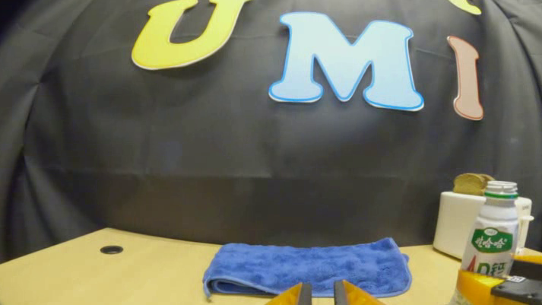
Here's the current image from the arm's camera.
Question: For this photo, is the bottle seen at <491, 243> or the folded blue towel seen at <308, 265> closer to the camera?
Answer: the bottle

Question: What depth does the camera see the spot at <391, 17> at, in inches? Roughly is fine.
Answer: 24 inches

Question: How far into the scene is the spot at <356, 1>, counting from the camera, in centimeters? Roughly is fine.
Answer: 63 centimeters

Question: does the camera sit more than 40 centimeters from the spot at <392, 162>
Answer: yes

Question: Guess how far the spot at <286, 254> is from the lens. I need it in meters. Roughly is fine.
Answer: 0.48 meters

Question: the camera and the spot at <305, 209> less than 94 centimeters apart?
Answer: yes

